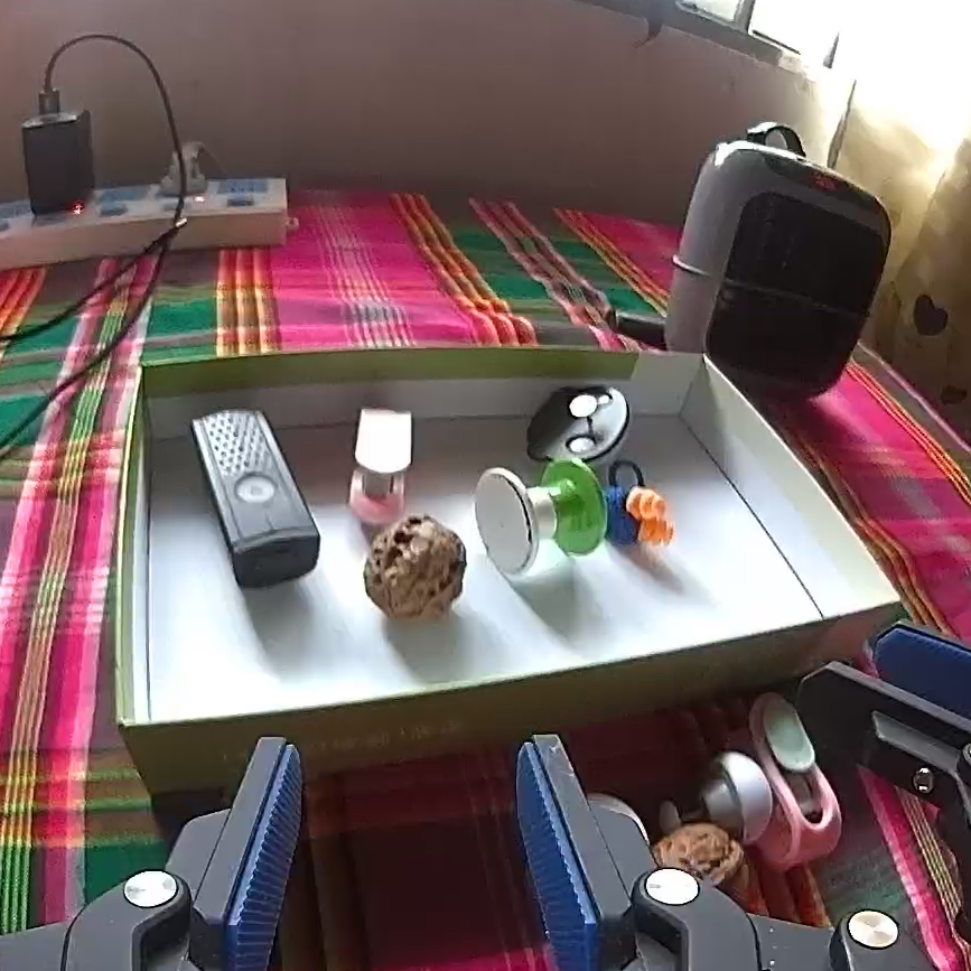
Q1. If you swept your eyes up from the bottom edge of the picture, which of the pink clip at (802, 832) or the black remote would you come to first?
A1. the pink clip

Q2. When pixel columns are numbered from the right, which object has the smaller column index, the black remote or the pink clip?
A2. the pink clip

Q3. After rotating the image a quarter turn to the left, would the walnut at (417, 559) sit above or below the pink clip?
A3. below

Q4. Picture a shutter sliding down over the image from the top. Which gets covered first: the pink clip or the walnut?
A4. the walnut

